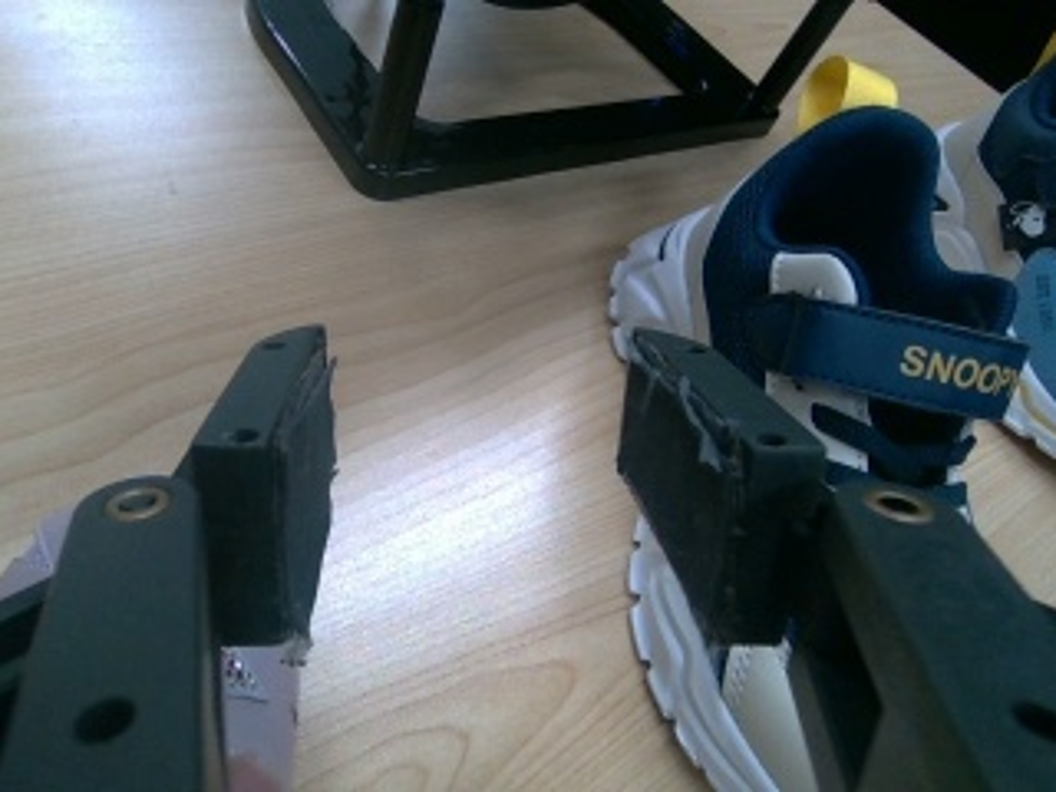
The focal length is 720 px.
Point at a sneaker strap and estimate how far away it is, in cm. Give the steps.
Position in the image: (915, 361)
Edge pixels: (873, 398), (891, 314)
Apparent size = √((891 − 873)² + (398 − 314)²) = 86 px
True size ≈ 2.0 cm
Distance from the camera = focal length × true size ÷ apparent size = 720 × 2.0 ÷ 86 = 16.7 cm
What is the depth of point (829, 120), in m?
0.213
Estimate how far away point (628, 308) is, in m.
0.270
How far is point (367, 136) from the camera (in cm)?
27.8
